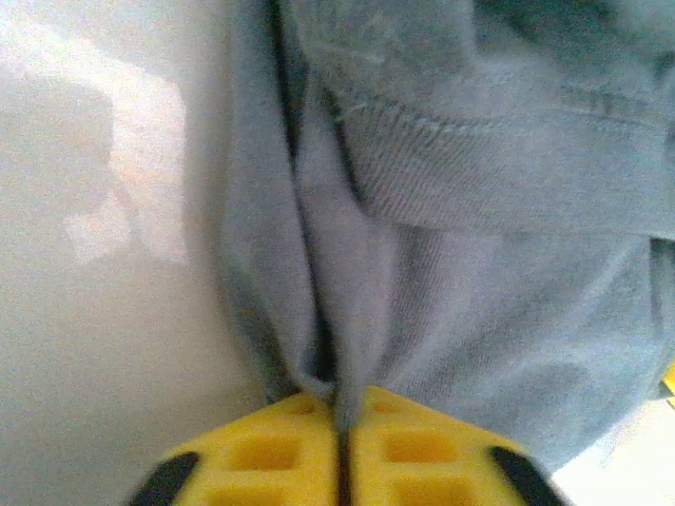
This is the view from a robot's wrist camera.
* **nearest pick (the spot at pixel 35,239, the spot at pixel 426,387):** spot at pixel 35,239
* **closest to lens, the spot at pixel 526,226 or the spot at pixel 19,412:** spot at pixel 19,412
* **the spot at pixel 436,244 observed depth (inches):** 4
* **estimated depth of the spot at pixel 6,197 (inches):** 2
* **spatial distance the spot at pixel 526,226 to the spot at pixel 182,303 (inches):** 3
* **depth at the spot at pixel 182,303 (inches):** 3
